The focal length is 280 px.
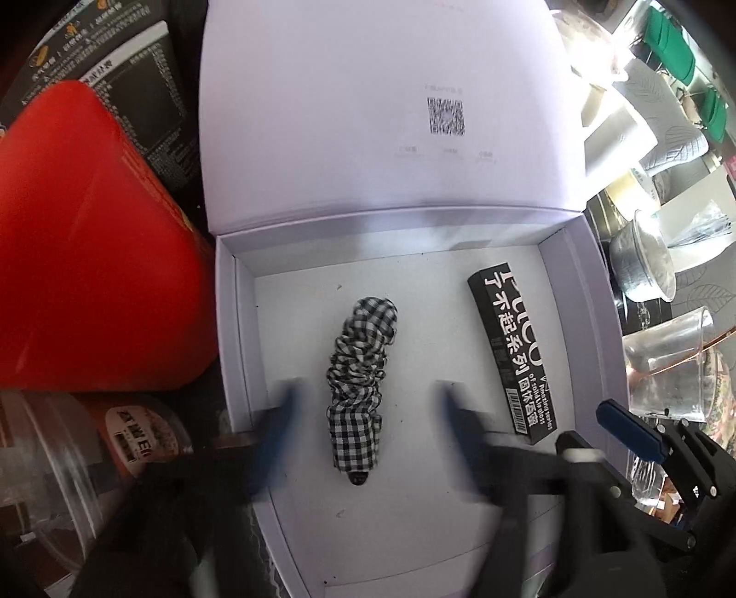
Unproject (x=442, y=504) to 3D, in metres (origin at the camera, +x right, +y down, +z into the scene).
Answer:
(0.049, 0.123, 0.145)

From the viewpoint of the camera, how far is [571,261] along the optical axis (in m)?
0.16

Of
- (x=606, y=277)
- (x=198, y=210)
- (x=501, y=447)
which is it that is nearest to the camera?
(x=501, y=447)

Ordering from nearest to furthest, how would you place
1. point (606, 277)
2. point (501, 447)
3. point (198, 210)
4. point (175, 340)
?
1. point (501, 447)
2. point (175, 340)
3. point (606, 277)
4. point (198, 210)

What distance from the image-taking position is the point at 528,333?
0.16m

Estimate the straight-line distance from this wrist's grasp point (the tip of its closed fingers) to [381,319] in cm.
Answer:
3.3

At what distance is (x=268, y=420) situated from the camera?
8.6 cm

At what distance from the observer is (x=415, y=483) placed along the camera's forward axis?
0.15 metres

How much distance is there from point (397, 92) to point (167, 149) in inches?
4.99

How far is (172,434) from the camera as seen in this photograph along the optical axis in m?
0.12

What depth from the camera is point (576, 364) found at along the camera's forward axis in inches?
6.58

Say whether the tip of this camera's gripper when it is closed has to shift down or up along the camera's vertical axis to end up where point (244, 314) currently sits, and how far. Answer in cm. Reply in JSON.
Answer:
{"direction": "up", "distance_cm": 3.3}

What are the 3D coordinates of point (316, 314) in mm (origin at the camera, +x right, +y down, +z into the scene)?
(-29, 2, 161)

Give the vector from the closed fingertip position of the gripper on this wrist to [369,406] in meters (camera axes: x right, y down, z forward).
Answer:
(0.001, 0.012, 0.004)

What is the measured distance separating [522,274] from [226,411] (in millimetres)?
221

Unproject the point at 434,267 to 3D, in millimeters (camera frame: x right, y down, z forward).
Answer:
(43, -28, 176)

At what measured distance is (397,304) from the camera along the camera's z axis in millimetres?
168

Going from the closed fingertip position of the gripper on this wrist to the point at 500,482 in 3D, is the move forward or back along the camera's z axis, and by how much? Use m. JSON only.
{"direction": "back", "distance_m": 0.074}

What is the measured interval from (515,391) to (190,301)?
18.0cm

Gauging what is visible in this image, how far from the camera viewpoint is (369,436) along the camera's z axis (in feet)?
0.43

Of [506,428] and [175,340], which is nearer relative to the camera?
[175,340]

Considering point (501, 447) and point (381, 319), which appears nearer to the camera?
point (501, 447)

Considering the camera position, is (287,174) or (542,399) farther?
(542,399)

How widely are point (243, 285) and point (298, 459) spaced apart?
10.1 cm

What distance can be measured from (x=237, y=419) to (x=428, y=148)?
14.1cm

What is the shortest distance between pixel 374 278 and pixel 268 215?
7.8 centimetres

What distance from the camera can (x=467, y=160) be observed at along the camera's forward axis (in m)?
0.12
